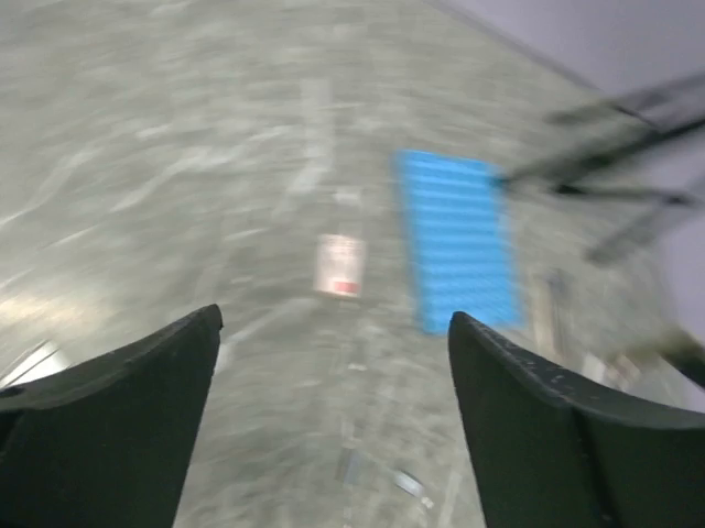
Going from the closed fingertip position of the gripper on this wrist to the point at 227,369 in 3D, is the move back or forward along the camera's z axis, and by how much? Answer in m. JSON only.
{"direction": "forward", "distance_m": 0.182}

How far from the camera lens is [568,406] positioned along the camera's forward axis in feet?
0.232

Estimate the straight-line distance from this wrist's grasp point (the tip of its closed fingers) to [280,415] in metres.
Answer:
0.225

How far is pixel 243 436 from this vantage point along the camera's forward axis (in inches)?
12.83

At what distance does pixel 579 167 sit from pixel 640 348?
0.234m

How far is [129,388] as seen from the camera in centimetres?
8.9

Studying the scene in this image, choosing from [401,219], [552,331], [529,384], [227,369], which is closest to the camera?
[529,384]

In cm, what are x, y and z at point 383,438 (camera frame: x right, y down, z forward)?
(2.9, 15.4, 38.5)

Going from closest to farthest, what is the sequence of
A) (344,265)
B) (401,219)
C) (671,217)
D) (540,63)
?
1. (344,265)
2. (401,219)
3. (540,63)
4. (671,217)

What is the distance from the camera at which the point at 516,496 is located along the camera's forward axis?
89mm

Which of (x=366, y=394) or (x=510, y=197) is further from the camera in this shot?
(x=510, y=197)

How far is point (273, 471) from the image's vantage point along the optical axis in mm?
331

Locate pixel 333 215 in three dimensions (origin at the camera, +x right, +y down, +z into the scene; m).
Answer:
(-0.017, -0.049, 0.411)

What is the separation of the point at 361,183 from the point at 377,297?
0.117 metres

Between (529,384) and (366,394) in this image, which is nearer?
(529,384)

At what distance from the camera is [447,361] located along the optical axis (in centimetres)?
44.1

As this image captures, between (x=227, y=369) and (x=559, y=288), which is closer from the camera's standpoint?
(x=227, y=369)

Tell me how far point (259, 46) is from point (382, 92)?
0.467 ft

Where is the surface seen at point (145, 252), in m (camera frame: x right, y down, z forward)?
(-0.153, -0.011, 0.320)

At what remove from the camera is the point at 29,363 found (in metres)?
0.271

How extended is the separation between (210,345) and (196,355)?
0.014 m

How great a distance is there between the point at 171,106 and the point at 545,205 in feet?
1.579

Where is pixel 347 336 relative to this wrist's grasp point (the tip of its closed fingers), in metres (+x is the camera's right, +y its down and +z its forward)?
(0.003, 0.045, 0.241)

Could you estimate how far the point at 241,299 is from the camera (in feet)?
1.144

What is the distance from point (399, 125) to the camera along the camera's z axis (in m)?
0.481

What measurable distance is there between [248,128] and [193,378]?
1.011 ft

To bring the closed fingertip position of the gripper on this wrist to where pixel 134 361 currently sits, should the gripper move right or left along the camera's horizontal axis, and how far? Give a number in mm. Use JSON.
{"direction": "left", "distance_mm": 42}
